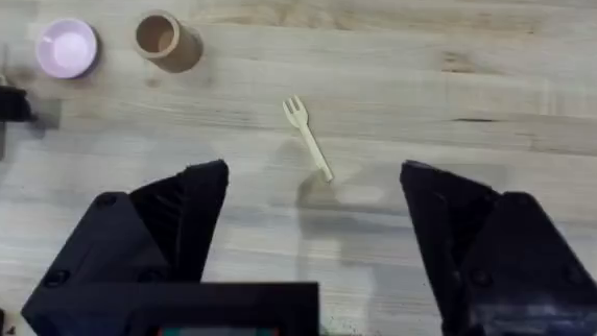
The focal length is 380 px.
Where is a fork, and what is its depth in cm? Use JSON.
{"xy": [308, 139], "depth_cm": 46.5}
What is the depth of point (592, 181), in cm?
44.8
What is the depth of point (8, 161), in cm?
48.8
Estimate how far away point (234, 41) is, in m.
0.487
